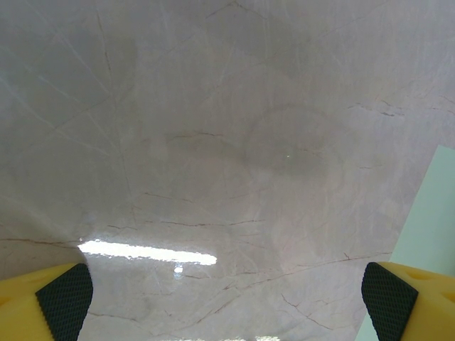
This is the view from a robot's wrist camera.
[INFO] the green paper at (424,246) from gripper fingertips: 7in
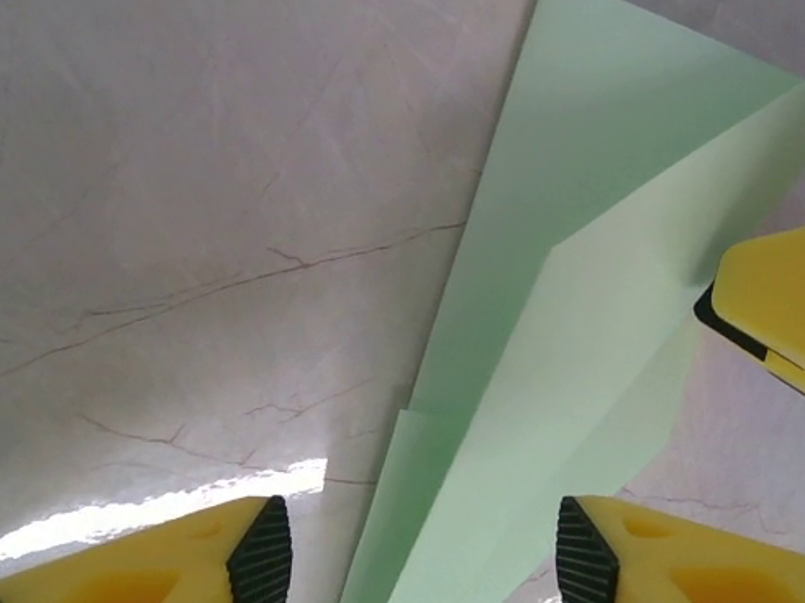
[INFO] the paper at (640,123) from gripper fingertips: 4in
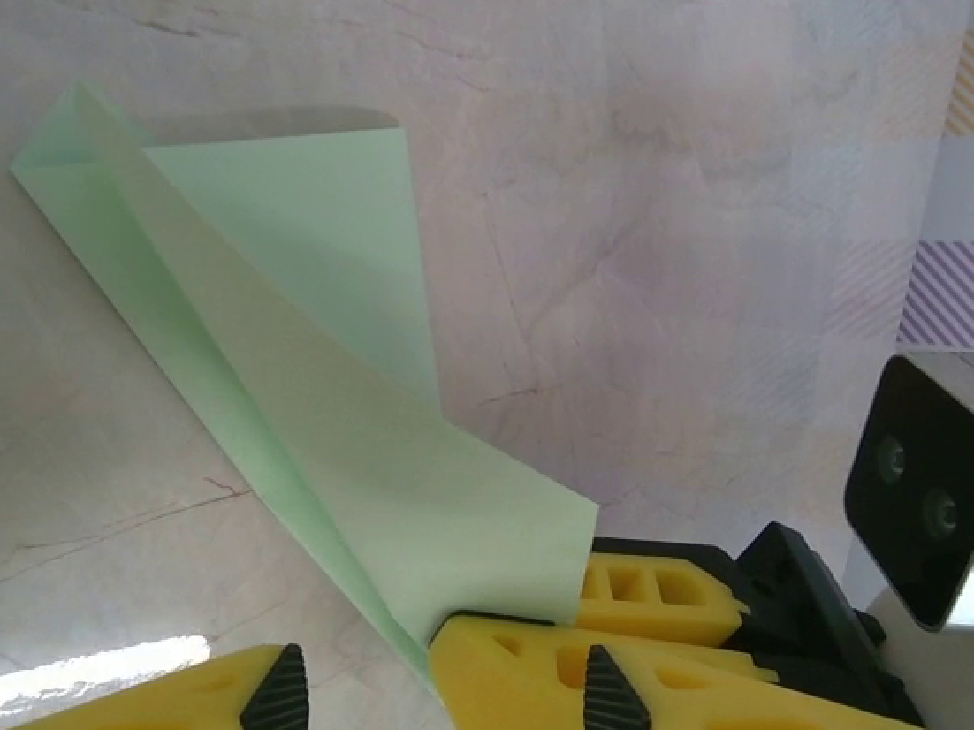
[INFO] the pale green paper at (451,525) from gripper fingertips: 2in
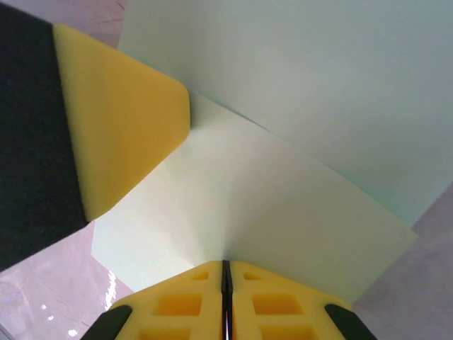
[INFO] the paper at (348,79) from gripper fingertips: 3in
